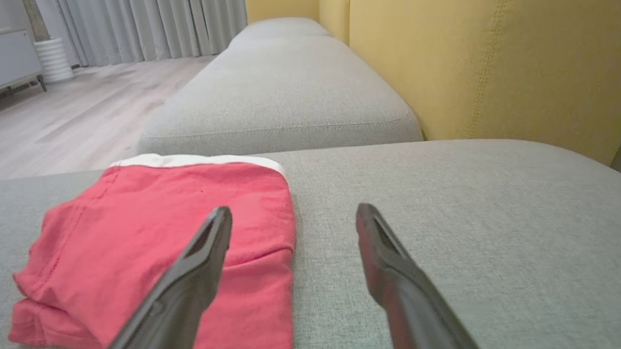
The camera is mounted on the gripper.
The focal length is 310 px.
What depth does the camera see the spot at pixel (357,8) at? About 48.5 inches.
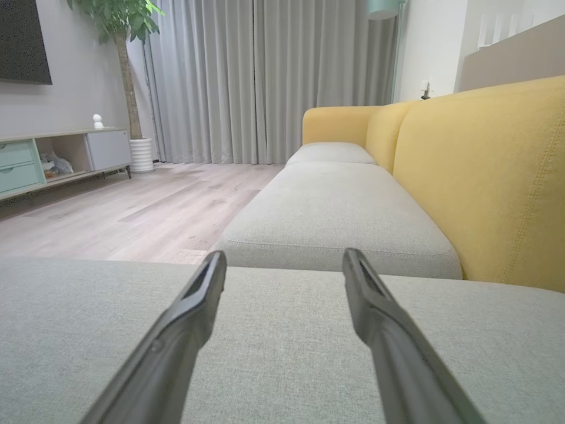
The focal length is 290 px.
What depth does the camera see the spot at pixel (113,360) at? About 10.2 inches.
